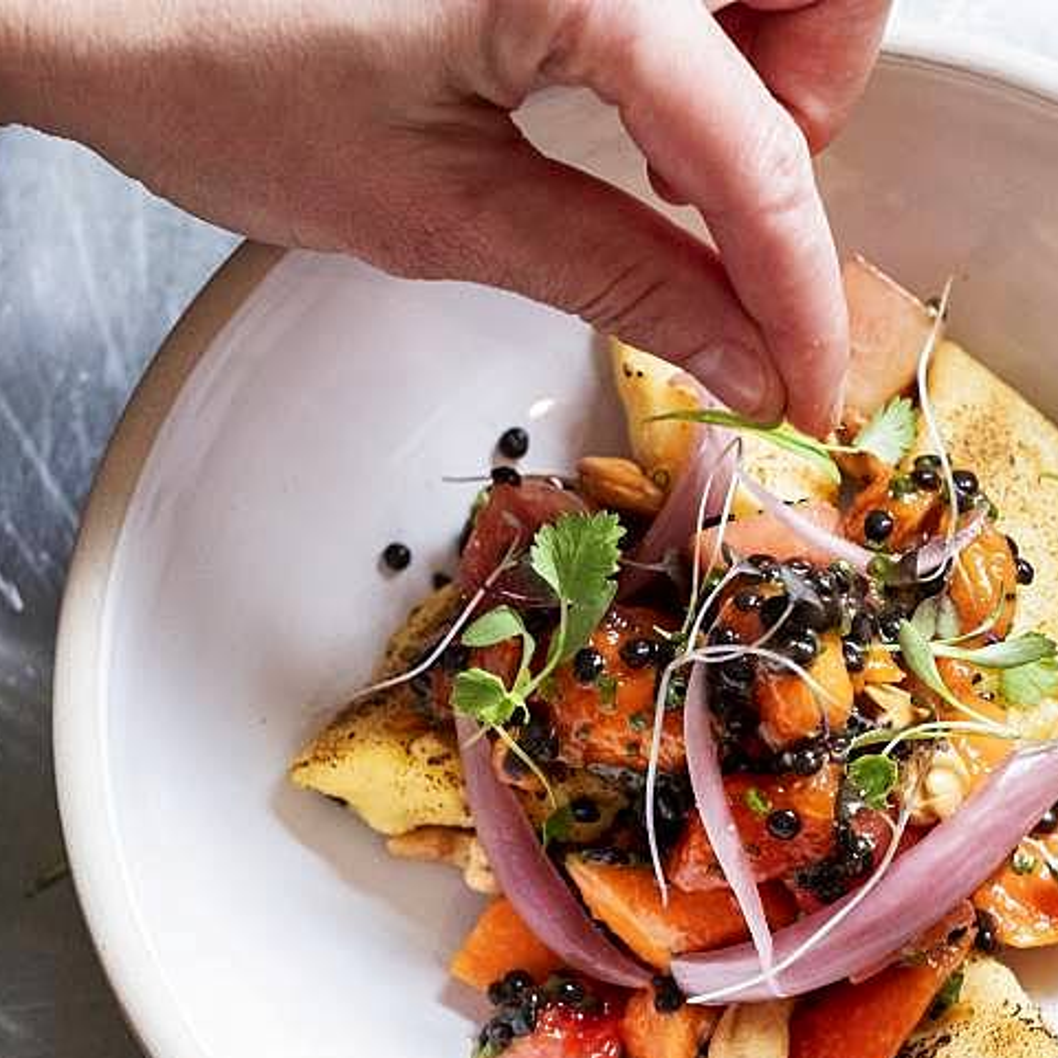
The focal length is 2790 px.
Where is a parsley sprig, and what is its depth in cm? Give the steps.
Location: (579, 614)
Edges: (474, 718), (612, 513)
Span in pixels = √((612 − 474)² + (718 − 513)²) = 247 px
Physical span ≈ 4.3 cm
Depth = focal length × physical span ÷ span in pixels = 2790 × 4.3 ÷ 247 = 48.6 cm
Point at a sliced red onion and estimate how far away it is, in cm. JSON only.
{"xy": [902, 883], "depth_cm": 48.9}
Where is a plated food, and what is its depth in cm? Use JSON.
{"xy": [788, 762], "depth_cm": 48.7}
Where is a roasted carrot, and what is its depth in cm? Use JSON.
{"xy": [869, 1017], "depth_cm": 49.8}
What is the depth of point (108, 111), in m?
0.467
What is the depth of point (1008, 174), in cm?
51.1
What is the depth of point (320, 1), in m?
0.443
